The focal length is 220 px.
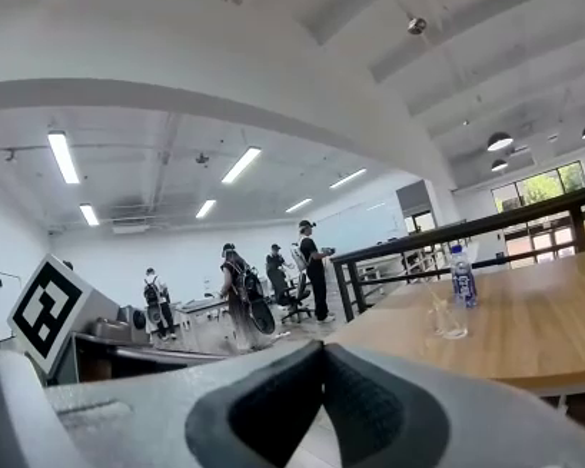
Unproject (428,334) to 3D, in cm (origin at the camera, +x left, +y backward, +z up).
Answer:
(-37.9, -50.7, -28.6)

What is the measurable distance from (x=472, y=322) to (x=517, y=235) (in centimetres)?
769.2

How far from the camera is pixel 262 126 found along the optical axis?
173.8 centimetres

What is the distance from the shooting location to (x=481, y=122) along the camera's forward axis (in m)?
3.87

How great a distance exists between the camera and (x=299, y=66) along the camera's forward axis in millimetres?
1918

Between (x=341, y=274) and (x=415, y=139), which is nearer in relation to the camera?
(x=341, y=274)

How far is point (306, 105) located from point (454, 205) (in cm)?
580.7

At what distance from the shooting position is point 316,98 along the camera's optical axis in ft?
6.43

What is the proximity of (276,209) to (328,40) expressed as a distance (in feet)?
14.85

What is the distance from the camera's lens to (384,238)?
520.5cm

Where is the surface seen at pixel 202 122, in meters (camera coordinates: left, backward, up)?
(1.505, -3.256, 1.818)

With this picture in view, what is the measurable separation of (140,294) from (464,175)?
31.842ft

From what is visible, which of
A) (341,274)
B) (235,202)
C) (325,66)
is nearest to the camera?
(341,274)

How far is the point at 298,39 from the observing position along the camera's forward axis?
203.0 cm

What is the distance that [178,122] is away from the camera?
293.3 cm

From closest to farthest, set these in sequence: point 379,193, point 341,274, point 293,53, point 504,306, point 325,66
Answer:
point 504,306 < point 341,274 < point 293,53 < point 325,66 < point 379,193

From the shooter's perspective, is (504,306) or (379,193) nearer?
(504,306)

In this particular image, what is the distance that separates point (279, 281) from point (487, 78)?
19.424ft

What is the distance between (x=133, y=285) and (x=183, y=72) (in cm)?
572.6

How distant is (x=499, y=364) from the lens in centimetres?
26.3

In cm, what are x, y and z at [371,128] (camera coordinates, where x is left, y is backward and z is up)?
(-99.8, -253.4, 138.8)

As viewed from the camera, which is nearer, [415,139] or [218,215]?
[415,139]

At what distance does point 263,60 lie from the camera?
5.387 ft
